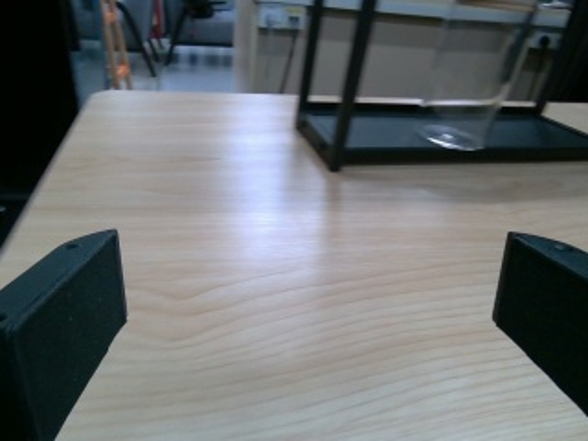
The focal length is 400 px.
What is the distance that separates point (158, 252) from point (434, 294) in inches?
6.06

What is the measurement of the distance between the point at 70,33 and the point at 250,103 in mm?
981

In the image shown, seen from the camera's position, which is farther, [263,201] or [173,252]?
[263,201]

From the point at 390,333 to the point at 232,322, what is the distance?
0.075 metres

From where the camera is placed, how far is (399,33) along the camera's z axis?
157.4 cm

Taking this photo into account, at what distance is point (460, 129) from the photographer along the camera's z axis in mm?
343

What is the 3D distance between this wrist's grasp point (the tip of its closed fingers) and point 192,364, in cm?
8.7

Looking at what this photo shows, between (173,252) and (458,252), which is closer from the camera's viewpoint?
(173,252)

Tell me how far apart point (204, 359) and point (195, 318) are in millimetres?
24

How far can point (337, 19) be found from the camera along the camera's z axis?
4.898 feet

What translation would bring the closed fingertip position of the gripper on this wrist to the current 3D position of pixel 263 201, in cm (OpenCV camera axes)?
(-2.5, -2.1, 16.7)

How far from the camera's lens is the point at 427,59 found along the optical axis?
1.658m

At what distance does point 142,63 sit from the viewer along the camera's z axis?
3137 mm

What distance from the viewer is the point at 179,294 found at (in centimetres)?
19.7

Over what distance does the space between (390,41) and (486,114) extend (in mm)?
1403

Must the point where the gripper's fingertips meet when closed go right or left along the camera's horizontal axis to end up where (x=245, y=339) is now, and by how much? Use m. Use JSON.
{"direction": "left", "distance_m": 0.025}

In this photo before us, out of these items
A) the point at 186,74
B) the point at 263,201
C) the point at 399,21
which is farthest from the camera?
the point at 186,74

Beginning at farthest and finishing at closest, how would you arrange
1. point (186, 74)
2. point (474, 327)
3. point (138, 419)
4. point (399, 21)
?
point (186, 74) → point (399, 21) → point (474, 327) → point (138, 419)

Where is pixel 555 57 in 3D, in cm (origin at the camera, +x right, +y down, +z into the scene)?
(28.8, -18.0, 45.4)

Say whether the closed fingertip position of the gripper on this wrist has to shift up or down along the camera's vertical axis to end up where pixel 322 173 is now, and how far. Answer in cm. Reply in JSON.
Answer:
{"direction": "up", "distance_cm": 4.5}

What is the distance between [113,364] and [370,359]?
110mm

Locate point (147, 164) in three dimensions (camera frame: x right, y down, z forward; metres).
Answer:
(-0.116, -0.044, 0.310)

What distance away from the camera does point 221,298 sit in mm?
199

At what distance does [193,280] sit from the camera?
208 mm

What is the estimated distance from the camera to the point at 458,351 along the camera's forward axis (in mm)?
187

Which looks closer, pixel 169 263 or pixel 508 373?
pixel 508 373

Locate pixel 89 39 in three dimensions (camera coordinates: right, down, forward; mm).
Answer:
(-876, -774, 1647)
